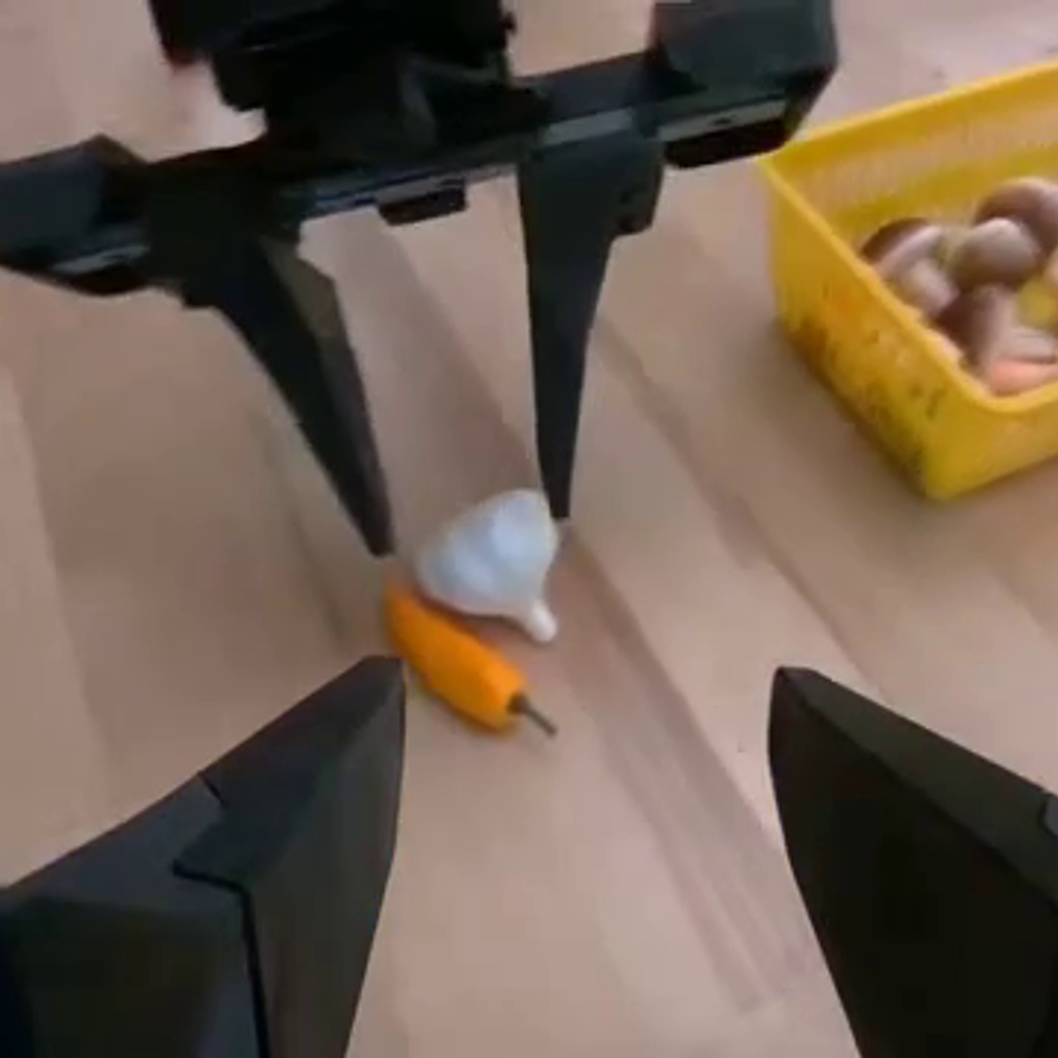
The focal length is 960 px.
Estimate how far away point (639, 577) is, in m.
0.26
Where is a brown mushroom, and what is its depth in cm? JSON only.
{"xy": [903, 245], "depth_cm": 29.3}
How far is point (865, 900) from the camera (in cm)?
8.4
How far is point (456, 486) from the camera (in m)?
0.28
